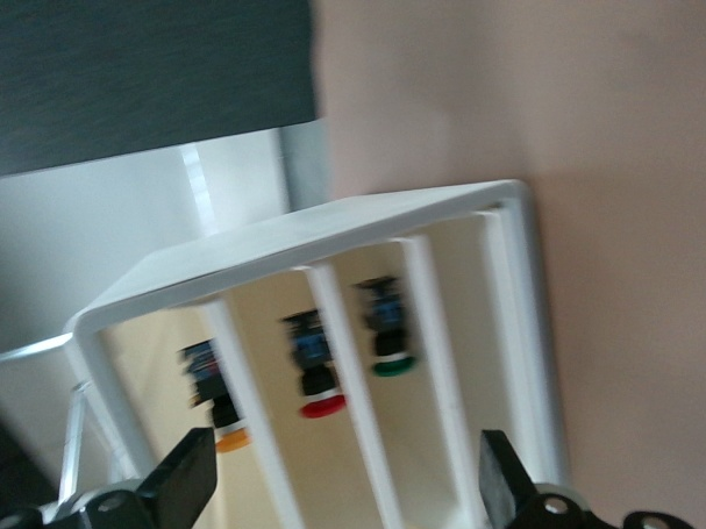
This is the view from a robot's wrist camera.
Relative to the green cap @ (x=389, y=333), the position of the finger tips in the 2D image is lower.
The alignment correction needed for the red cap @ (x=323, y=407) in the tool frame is 0.03 m to the left and 0.04 m down.
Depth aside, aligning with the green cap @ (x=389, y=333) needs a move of 0.02 m to the right and 0.01 m up.
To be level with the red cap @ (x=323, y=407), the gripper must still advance 0.17 m.
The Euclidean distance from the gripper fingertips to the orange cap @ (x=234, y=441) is 0.17 m.
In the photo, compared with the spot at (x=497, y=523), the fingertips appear higher.
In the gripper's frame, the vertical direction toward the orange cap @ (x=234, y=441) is down.
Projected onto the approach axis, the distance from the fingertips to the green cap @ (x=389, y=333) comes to 0.20 m.
